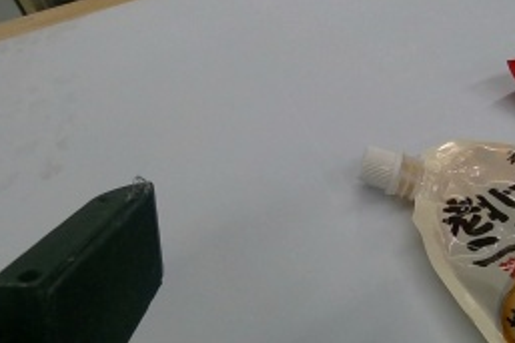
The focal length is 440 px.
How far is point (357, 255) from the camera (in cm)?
18.6
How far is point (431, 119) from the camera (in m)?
0.242
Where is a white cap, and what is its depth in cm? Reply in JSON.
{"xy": [381, 159], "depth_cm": 19.4}
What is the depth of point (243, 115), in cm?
25.6
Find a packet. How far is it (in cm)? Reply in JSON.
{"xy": [481, 187], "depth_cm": 20.0}
